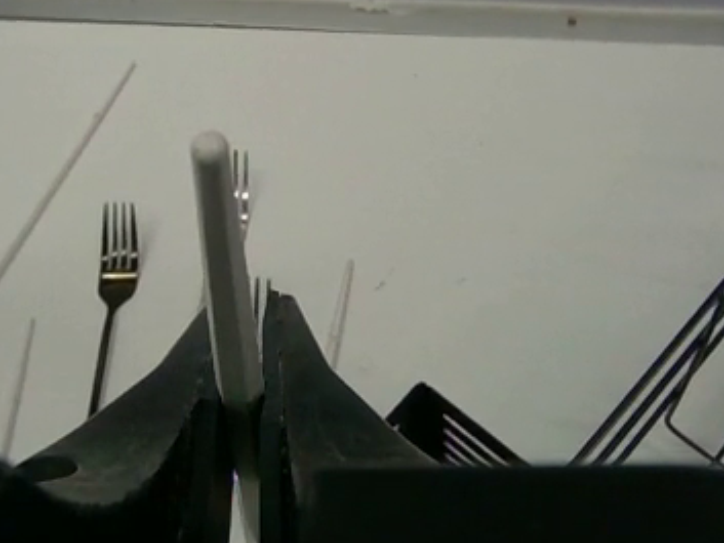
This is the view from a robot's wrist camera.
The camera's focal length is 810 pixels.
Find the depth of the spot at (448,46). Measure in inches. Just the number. 21.4
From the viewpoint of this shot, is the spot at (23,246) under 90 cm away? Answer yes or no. Yes
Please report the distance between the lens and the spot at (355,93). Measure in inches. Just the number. 20.8
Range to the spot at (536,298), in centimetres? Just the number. 45.4
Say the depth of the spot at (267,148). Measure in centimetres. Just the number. 51.1
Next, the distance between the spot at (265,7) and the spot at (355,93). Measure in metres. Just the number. 0.117
